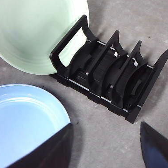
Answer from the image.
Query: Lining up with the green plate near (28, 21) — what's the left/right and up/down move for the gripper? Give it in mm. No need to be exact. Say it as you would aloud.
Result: one hundred thirty millimetres to the left; forty-six millimetres up
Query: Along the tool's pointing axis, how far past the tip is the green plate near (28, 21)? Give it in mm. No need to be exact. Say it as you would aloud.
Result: two hundred forty-two millimetres
